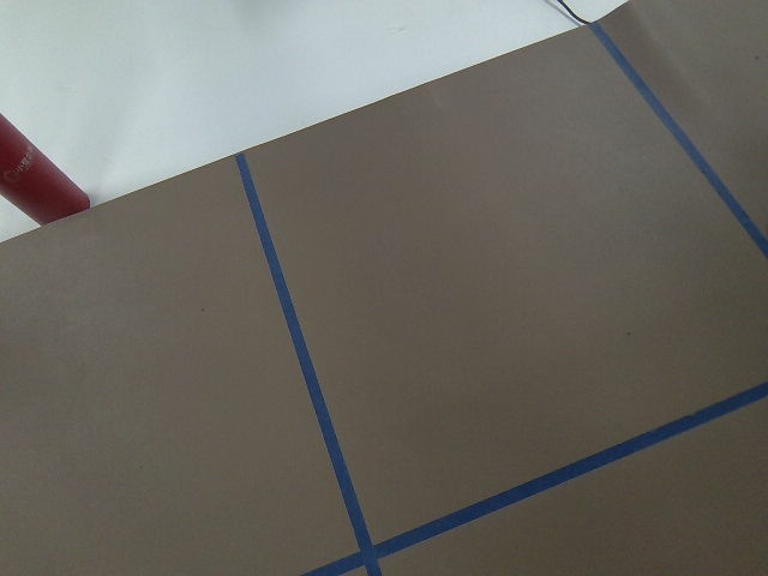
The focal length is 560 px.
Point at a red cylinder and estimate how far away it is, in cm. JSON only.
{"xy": [33, 183], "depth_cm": 60.7}
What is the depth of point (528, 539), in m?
0.41
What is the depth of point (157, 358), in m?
0.50
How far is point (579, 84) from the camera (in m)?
0.57
